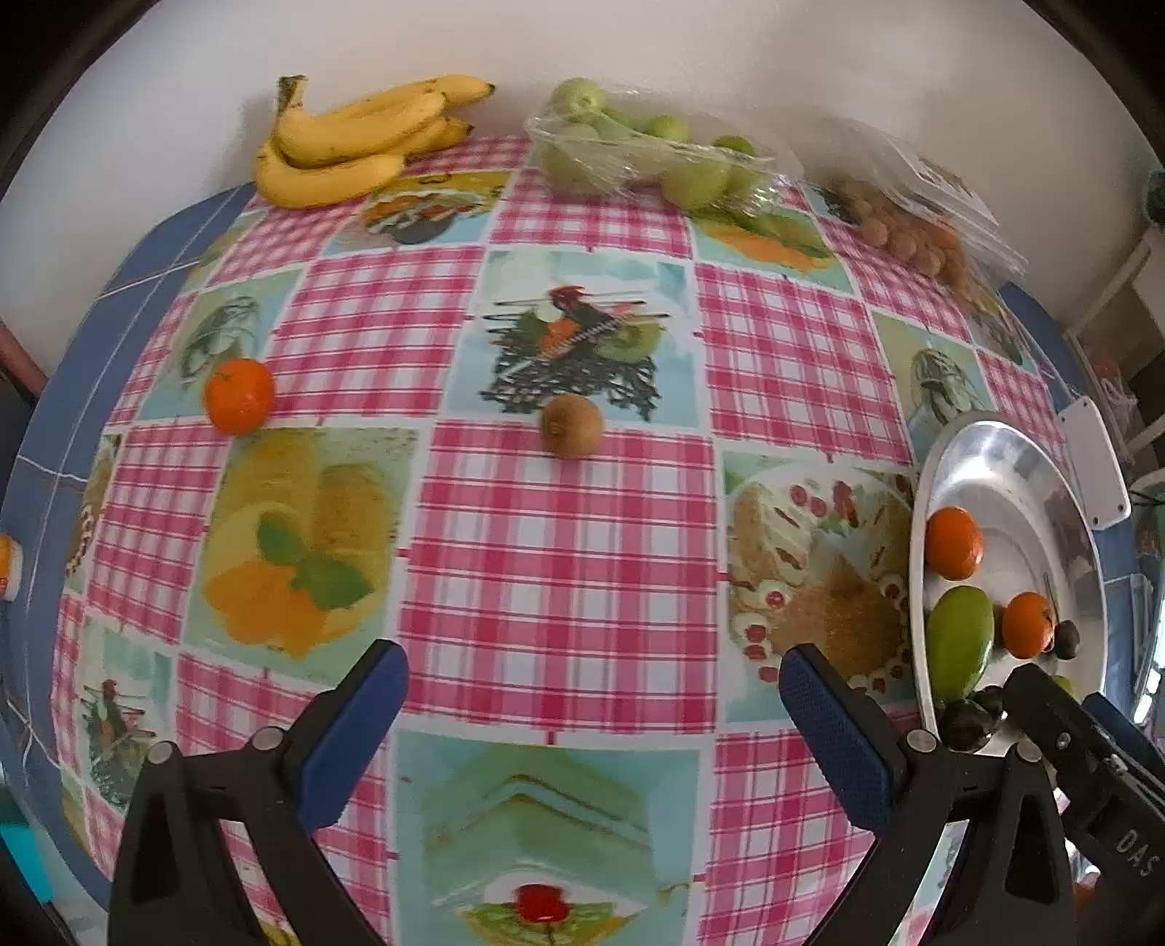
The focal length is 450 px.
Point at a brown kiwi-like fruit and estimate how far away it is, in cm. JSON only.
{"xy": [572, 422], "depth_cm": 16.2}
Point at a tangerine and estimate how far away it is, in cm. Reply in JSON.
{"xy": [952, 550], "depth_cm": 15.2}
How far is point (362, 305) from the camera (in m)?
0.207
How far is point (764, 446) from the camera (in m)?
0.189
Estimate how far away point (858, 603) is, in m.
0.166
